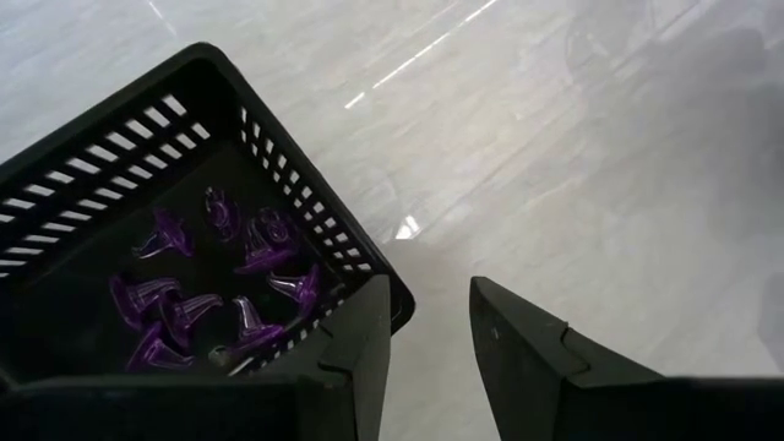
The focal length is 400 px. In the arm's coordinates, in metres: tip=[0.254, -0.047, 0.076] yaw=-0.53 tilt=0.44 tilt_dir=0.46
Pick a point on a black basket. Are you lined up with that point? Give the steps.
Black basket: pixel (213, 134)
Spot straight below the gripper: (404, 281)
Offset right in the image ≈ -0.069 m
Offset up in the image ≈ 0.057 m
Image right, in the arm's axes = (cos(yaw), sin(yaw)) = (cos(-0.53), sin(-0.53)) = (0.863, -0.506)
Image up, in the arm's axes = (-sin(yaw), cos(yaw)) = (0.506, 0.863)
Move = offset right × image right + offset up × image up = -0.069 × (0.863, -0.506) + 0.057 × (0.506, 0.863) = (-0.031, 0.084) m
Target = tip + move = (0.254, -0.047) + (-0.031, 0.084) = (0.223, 0.037) m
Distance to move = √((-0.031)² + 0.084²) = 0.090 m
Lined up (within 0.02 m)? 0.090 ≥ 0.02, so no
